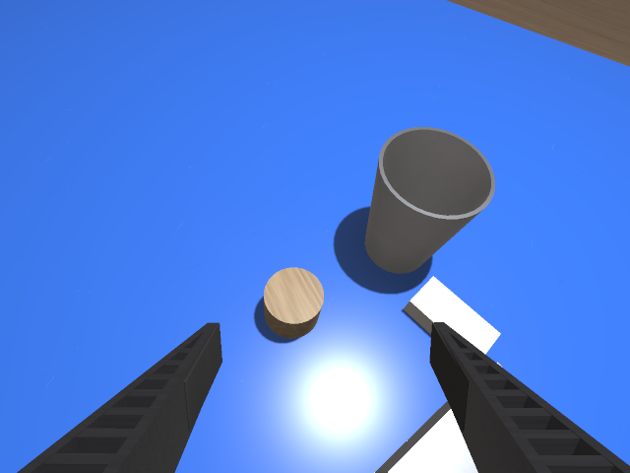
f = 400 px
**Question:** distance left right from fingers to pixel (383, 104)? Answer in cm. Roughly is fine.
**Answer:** Right 7 cm

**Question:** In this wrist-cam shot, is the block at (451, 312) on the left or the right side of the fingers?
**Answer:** Right

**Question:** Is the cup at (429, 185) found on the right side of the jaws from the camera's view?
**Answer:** Yes

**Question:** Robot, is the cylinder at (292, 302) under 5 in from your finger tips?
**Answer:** No

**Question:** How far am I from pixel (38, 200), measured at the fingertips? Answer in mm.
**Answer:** Around 368 mm

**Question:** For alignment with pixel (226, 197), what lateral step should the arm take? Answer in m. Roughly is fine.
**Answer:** Left 0.10 m

